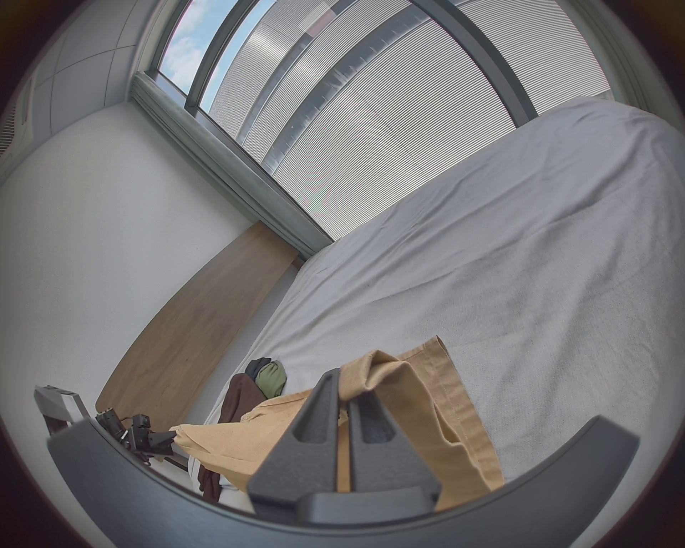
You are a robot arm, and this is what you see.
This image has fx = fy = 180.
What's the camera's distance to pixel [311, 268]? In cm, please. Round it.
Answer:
113 cm
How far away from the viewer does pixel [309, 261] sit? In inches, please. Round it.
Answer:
51 in
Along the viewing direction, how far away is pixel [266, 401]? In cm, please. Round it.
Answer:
37 cm
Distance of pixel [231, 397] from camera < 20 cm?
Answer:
No
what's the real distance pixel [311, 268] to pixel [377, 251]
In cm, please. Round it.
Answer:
59 cm
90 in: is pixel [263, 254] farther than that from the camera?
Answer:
No
